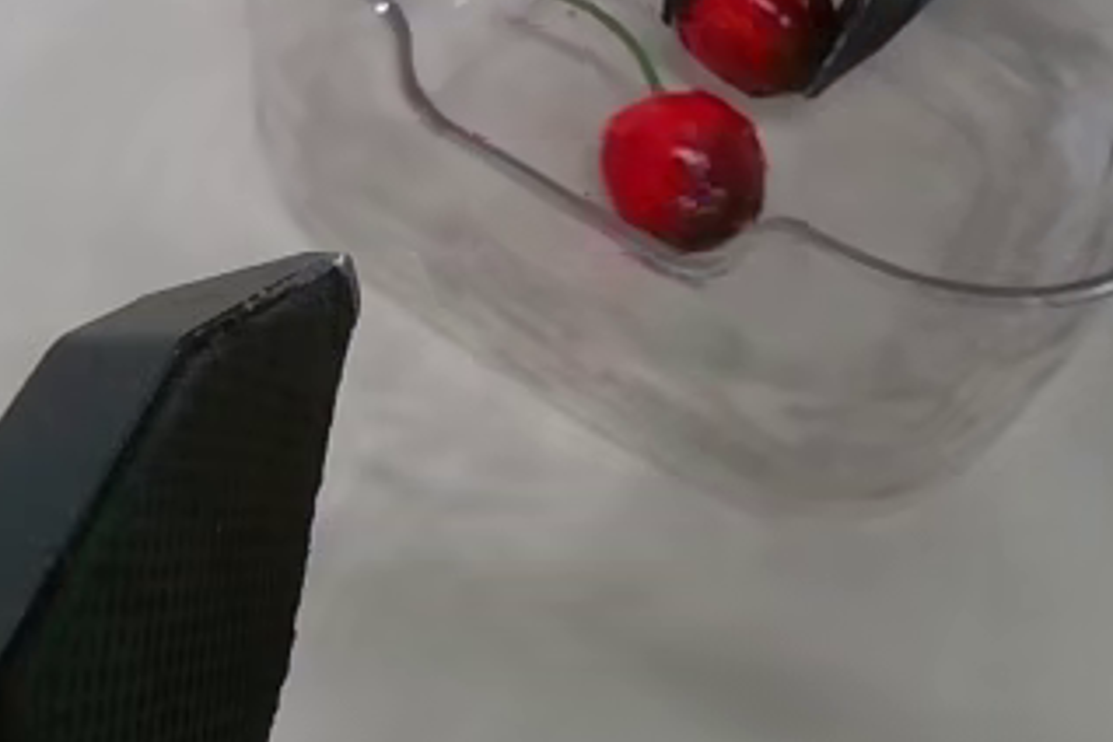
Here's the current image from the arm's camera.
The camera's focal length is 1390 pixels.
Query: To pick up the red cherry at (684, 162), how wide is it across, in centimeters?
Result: about 3.0 centimeters
